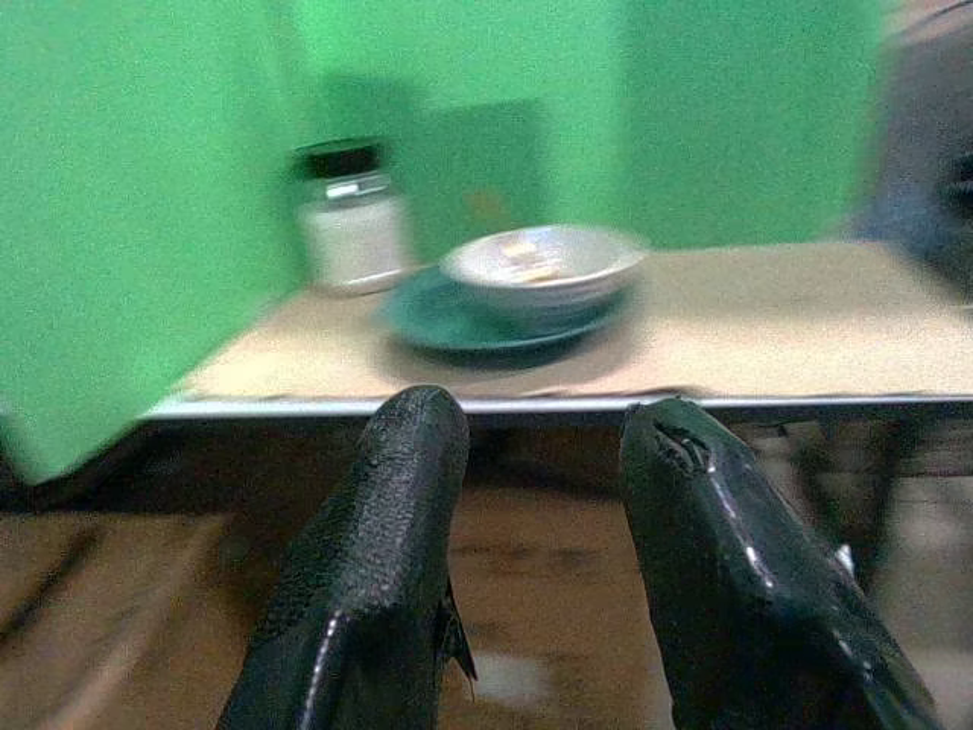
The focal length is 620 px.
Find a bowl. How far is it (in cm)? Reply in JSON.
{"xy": [583, 257], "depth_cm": 55.0}
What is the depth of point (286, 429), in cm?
46.1
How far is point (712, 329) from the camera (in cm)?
49.9
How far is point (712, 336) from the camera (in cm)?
48.8
